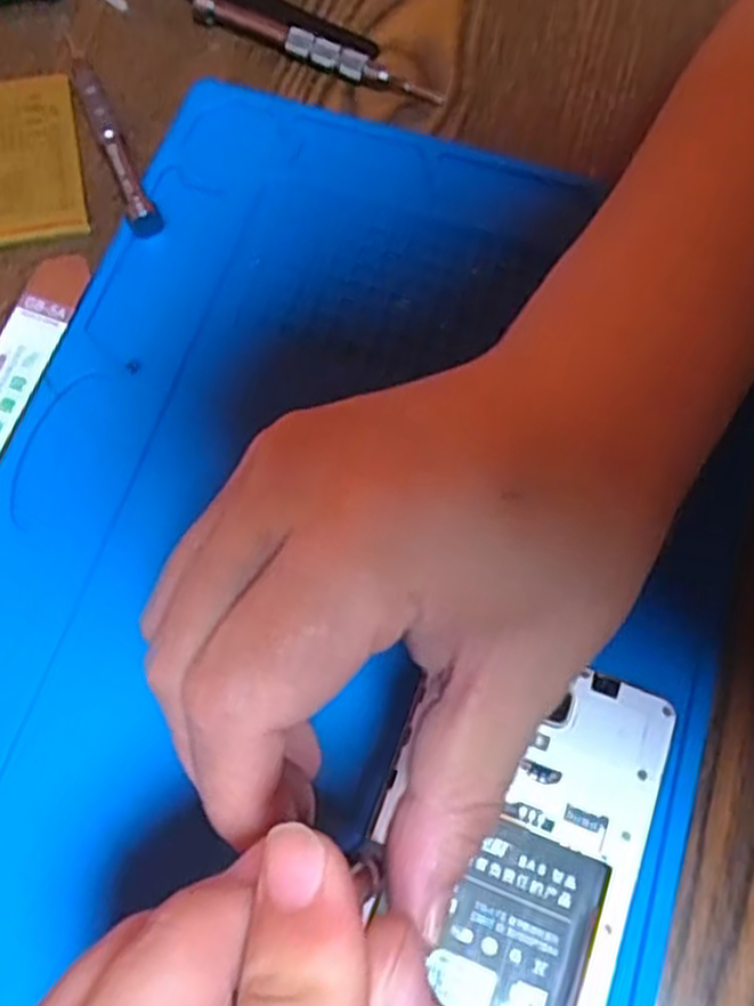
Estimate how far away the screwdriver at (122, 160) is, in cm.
32.2
